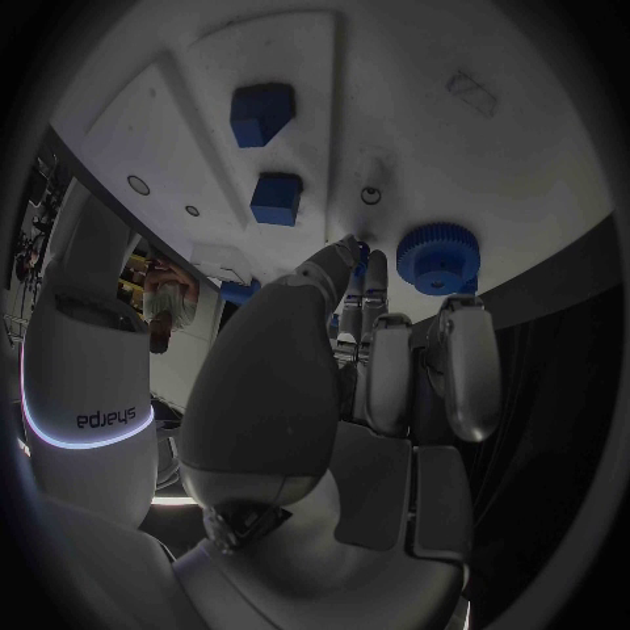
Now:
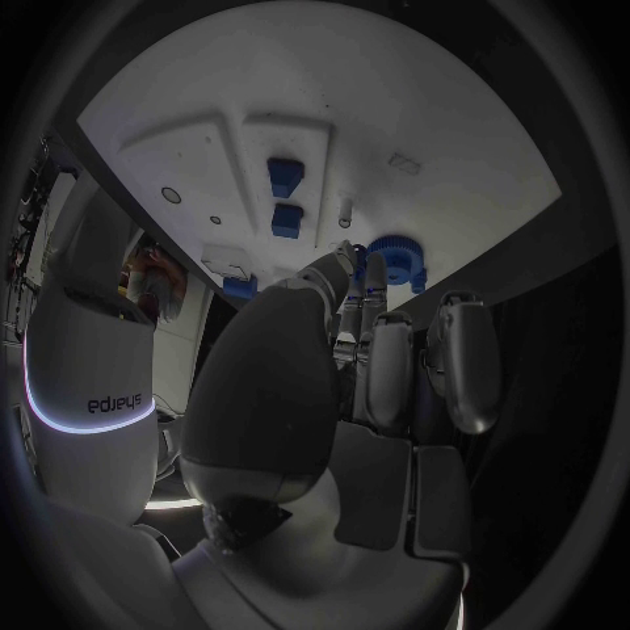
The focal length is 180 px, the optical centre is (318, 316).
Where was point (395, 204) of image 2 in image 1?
[451, 168]
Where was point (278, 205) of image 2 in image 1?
[263, 175]
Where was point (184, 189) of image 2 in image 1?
[149, 176]
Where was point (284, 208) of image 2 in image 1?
[271, 178]
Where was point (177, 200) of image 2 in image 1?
[146, 190]
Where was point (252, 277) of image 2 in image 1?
[254, 281]
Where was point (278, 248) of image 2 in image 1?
[278, 245]
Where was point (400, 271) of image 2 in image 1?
[448, 276]
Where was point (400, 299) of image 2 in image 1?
[435, 310]
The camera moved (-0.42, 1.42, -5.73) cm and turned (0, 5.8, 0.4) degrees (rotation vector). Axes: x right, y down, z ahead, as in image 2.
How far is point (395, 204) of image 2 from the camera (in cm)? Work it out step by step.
Match in image 1: (451, 168)
Lens distortion: too large to triangulate
Depth by eye ≈ 12.3 cm
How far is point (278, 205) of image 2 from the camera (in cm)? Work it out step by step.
Match in image 1: (263, 175)
Lens distortion: too large to triangulate
Depth by eye ≈ 13.4 cm
